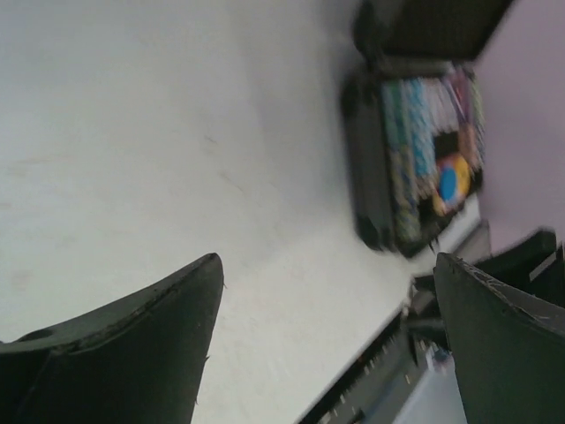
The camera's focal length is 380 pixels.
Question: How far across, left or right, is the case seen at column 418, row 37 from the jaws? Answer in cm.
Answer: Estimate: 11.1 cm right.

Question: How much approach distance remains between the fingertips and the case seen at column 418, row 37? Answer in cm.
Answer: 38.1 cm.

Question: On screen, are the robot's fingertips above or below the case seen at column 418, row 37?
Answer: The robot's fingertips appear below the case seen at column 418, row 37 in the image.

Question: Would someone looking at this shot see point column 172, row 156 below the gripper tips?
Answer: No.

